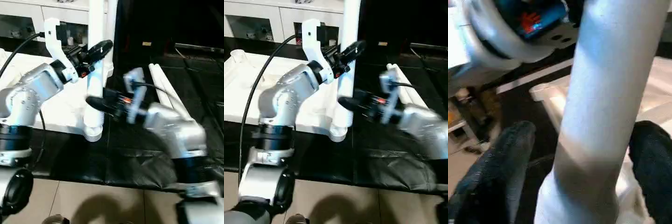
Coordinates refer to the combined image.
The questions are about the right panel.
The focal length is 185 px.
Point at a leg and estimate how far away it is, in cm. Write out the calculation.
Pixel: (608, 107)
Endpoints: (566, 103), (635, 120)
Span in pixels = √((635 − 566)² + (120 − 103)²) = 71 px
Physical span ≈ 3.4 cm
Depth = focal length × physical span / span in pixels = 185 × 3.4 / 71 = 8.9 cm
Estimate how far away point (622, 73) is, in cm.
7.7
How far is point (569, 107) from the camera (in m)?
0.090
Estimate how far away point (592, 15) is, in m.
0.077
